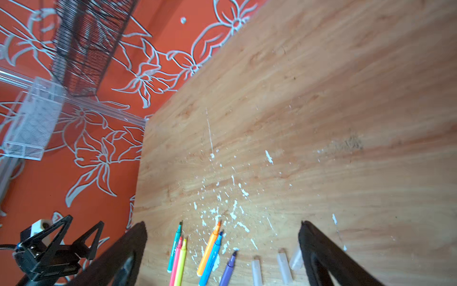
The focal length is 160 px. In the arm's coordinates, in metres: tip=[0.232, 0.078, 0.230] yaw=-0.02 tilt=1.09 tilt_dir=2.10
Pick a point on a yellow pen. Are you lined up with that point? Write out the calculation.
Yellow pen: at (180, 270)
Spot straight below the gripper: (325, 216)
Error right in the picture ≈ -0.361 m
Error up in the picture ≈ -0.128 m
Picture right, in the arm's axes = (cos(yaw), sin(yaw)) = (cos(-0.02), sin(-0.02)) = (1.000, -0.020)
Picture up, in the arm's axes = (-sin(yaw), cos(yaw)) = (0.020, 1.000)
Move = error right × picture right + error up × picture up = -0.361 × (1.000, -0.020) + (-0.128) × (0.020, 1.000) = (-0.364, -0.121) m
New position = tip + move = (0.232, 0.078) + (-0.364, -0.121) = (-0.132, -0.043) m
Distance to move = √((-0.364)² + (-0.121)²) = 0.384 m
Lined up (within 0.02 m)? 0.384 ≥ 0.02, so no
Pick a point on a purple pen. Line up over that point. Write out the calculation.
Purple pen: at (230, 264)
Spot straight below the gripper: (325, 216)
Error right in the picture ≈ -0.182 m
Error up in the picture ≈ -0.086 m
Picture right, in the arm's axes = (cos(yaw), sin(yaw)) = (cos(-0.02), sin(-0.02)) = (1.000, -0.020)
Picture up, in the arm's axes = (-sin(yaw), cos(yaw)) = (0.020, 1.000)
Move = error right × picture right + error up × picture up = -0.182 × (1.000, -0.020) + (-0.086) × (0.020, 1.000) = (-0.184, -0.082) m
New position = tip + move = (0.232, 0.078) + (-0.184, -0.082) = (0.048, -0.004) m
Distance to move = √((-0.184)² + (-0.082)²) = 0.201 m
Already lined up (within 0.02 m)? 0.201 ≥ 0.02, so no
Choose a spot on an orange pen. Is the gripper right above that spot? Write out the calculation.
Orange pen: at (213, 237)
Spot straight below the gripper: (325, 216)
Error right in the picture ≈ -0.233 m
Error up in the picture ≈ -0.047 m
Picture right, in the arm's axes = (cos(yaw), sin(yaw)) = (cos(-0.02), sin(-0.02)) = (1.000, -0.020)
Picture up, in the arm's axes = (-sin(yaw), cos(yaw)) = (0.020, 1.000)
Move = error right × picture right + error up × picture up = -0.233 × (1.000, -0.020) + (-0.047) × (0.020, 1.000) = (-0.234, -0.042) m
New position = tip + move = (0.232, 0.078) + (-0.234, -0.042) = (-0.002, 0.036) m
Distance to move = √((-0.234)² + (-0.042)²) = 0.238 m
Lined up (within 0.02 m)? 0.238 ≥ 0.02, so no
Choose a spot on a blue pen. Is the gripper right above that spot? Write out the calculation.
Blue pen: at (215, 252)
Spot straight below the gripper: (325, 216)
Error right in the picture ≈ -0.230 m
Error up in the picture ≈ -0.074 m
Picture right, in the arm's axes = (cos(yaw), sin(yaw)) = (cos(-0.02), sin(-0.02)) = (1.000, -0.020)
Picture up, in the arm's axes = (-sin(yaw), cos(yaw)) = (0.020, 1.000)
Move = error right × picture right + error up × picture up = -0.230 × (1.000, -0.020) + (-0.074) × (0.020, 1.000) = (-0.231, -0.069) m
New position = tip + move = (0.232, 0.078) + (-0.231, -0.069) = (0.001, 0.009) m
Distance to move = √((-0.231)² + (-0.069)²) = 0.241 m
Lined up (within 0.02 m)? 0.241 ≥ 0.02, so no
